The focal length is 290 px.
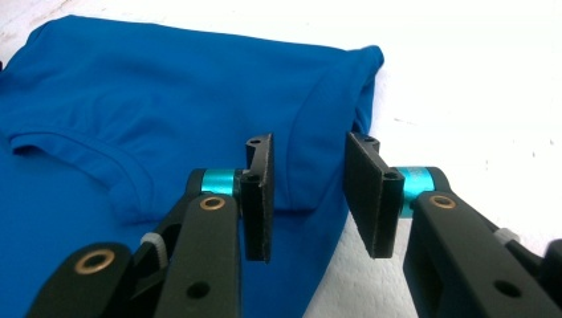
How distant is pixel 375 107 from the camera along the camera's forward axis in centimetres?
15.7

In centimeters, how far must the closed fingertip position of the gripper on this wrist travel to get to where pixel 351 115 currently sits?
4.3

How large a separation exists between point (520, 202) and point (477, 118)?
0.148 ft

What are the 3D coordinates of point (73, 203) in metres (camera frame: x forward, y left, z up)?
(0.158, 0.114, -0.024)

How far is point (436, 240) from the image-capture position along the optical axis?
0.061m

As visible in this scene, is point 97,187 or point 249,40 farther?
point 249,40

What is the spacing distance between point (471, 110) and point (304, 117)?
0.084 meters

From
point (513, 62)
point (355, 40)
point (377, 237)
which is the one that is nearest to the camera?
point (377, 237)

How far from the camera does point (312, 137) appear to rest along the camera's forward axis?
13.2 cm

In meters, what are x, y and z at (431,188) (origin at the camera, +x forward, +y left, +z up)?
(0.081, -0.043, -0.008)

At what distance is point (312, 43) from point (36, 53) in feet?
0.796

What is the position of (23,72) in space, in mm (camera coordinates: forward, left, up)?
(245, 220, 75)

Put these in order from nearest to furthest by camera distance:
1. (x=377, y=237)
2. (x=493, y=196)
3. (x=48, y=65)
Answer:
(x=377, y=237) < (x=493, y=196) < (x=48, y=65)

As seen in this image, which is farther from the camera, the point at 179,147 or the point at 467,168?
the point at 179,147

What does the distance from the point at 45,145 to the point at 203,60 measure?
11.8cm

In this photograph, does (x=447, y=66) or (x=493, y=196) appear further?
(x=447, y=66)

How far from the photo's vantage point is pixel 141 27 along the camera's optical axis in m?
0.239

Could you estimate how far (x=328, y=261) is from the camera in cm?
11.7

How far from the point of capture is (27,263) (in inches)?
5.58

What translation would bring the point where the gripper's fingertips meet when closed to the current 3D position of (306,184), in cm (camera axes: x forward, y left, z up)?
(0.9, -0.2, -0.2)

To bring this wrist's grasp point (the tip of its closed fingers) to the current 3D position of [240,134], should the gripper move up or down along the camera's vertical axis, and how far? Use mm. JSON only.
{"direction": "up", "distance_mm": 22}

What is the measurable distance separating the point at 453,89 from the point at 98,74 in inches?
9.77

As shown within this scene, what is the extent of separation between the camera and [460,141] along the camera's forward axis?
13.5 centimetres

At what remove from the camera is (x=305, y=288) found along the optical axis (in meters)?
0.113

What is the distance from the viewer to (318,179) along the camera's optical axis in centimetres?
11.9

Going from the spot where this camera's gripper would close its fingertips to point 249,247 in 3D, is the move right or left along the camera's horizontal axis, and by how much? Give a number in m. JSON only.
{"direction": "left", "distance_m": 0.018}

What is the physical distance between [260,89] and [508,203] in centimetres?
13.2
